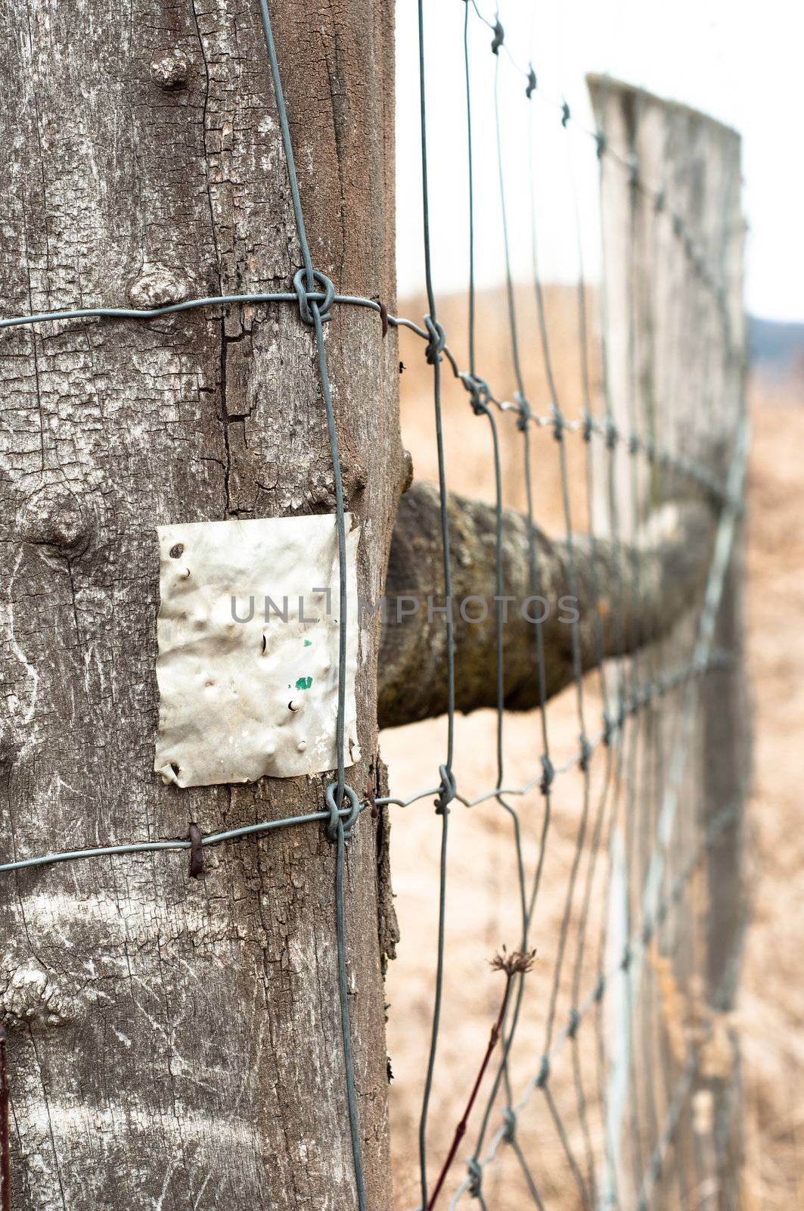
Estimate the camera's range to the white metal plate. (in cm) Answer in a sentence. The white metal plate lies at roughly 54.7 centimetres from the camera.
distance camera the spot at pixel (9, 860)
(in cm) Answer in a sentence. From where the picture was taken, the spot at pixel (9, 860) is about 54.1 centimetres away.
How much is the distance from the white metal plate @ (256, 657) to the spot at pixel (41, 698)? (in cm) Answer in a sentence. The distance from the white metal plate @ (256, 657) to the spot at pixel (41, 698) is 7.2 centimetres.
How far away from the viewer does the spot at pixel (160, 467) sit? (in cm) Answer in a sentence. Measured from the camera, the spot at pixel (160, 467) is 54.1 centimetres away.
